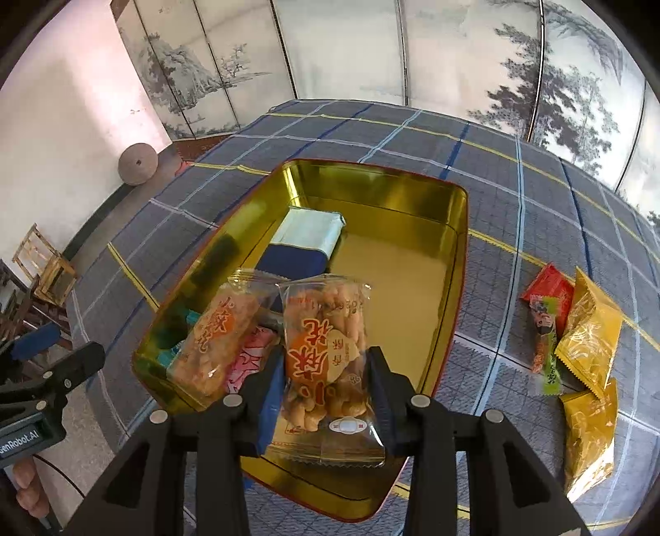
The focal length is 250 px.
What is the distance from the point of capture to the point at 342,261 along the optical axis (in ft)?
0.690

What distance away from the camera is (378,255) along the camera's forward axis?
0.208 m

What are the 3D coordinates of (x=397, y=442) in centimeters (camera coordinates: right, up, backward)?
(2.2, -4.7, -6.3)

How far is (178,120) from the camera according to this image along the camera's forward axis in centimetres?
135.8

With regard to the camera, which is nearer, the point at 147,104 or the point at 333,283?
the point at 333,283

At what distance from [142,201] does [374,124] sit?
2299 millimetres

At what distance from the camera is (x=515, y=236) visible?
0.198 metres

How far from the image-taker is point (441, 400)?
0.450 feet

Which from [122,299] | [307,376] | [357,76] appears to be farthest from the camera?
[357,76]

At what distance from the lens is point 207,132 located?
1.382m

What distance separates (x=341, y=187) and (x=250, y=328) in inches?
6.30

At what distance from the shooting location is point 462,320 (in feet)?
0.539

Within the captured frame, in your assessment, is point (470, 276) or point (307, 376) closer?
point (307, 376)

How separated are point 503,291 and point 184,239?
13.07 inches

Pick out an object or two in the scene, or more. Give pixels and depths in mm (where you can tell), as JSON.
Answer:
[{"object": "blue-and-white pack", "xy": [305, 243], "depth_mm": 202}, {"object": "green-red stick snack", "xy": [544, 342]}, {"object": "plaid tablecloth", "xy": [516, 198], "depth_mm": 227}, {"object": "red packet", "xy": [549, 289]}, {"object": "gold tin tray", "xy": [458, 264]}, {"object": "pink packet", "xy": [251, 359], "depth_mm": 148}]

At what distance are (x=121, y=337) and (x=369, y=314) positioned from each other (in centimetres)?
25.2

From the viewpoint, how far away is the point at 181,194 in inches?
13.14

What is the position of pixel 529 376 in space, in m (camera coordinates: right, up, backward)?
(0.146, -0.065, -0.129)
